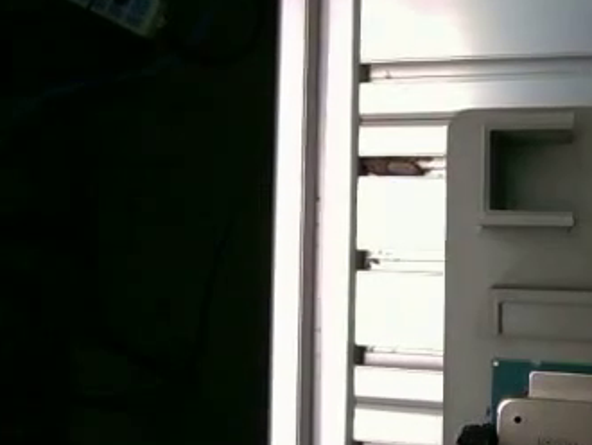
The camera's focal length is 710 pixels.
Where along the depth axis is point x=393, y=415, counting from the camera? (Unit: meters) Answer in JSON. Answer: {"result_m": 0.295}
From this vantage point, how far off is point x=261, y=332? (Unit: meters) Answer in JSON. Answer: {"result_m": 1.144}
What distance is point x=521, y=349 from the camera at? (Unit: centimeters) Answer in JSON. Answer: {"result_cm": 26.9}
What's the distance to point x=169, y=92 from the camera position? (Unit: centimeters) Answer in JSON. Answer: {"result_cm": 121.0}
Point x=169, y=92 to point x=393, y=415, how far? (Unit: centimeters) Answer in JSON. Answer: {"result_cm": 99.5}
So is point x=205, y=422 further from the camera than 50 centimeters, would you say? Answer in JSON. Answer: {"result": true}
